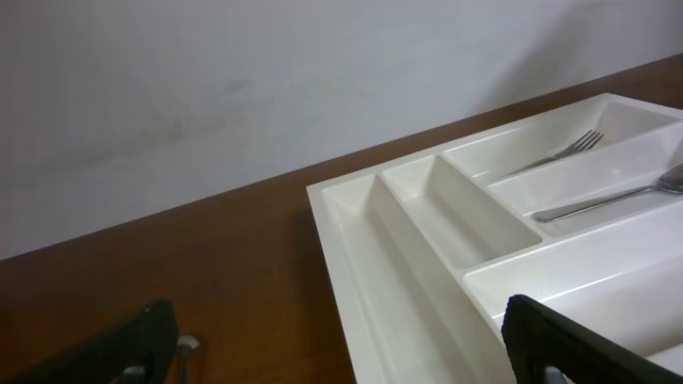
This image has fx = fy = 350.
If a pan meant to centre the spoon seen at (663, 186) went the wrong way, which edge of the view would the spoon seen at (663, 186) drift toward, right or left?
right

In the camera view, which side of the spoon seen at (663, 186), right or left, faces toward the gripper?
left

